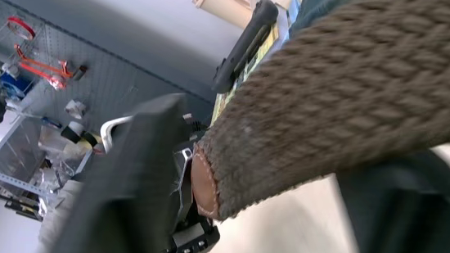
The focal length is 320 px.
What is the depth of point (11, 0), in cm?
95.7
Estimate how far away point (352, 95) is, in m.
0.06
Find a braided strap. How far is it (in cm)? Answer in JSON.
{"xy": [349, 92], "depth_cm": 6.2}
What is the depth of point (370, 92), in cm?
6.1
